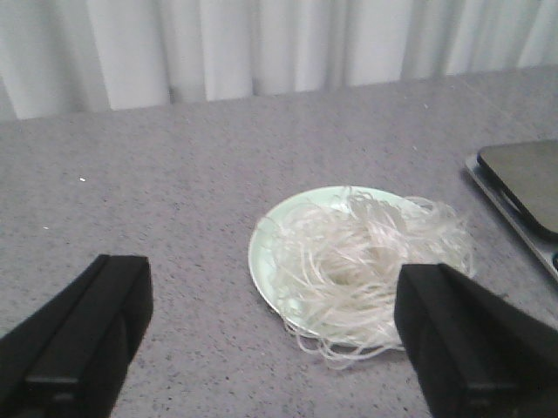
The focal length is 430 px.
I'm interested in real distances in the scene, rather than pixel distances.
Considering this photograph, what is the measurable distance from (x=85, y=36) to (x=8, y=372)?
646 millimetres

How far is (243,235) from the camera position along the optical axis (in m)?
0.428

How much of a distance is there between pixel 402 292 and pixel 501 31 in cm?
76.5

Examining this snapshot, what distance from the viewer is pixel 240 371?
0.314 metres

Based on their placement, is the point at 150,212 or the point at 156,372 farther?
the point at 150,212

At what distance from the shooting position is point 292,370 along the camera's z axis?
1.031 feet

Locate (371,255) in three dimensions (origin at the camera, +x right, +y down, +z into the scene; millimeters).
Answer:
(69, 49, 320)

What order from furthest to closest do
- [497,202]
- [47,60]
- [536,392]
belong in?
[47,60], [497,202], [536,392]

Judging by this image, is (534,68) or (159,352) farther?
(534,68)

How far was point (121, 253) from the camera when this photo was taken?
0.414 m

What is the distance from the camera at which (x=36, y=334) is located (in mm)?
77

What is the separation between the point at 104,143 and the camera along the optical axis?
58.1 centimetres

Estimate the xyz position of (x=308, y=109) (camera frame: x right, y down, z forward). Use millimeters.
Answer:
(43, -122, 647)

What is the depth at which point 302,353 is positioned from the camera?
32.5 centimetres

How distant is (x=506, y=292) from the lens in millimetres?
363

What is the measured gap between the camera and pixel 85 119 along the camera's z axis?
639 millimetres

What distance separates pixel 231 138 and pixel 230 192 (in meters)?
0.124

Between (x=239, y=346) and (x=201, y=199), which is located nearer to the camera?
(x=239, y=346)

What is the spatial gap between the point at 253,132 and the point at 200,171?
0.358 feet

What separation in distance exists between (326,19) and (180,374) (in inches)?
21.35

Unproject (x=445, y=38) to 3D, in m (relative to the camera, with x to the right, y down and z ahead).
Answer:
(0.278, -0.253, 0.720)

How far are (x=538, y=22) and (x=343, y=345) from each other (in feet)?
2.183

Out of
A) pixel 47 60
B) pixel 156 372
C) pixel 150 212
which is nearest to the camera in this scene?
pixel 156 372
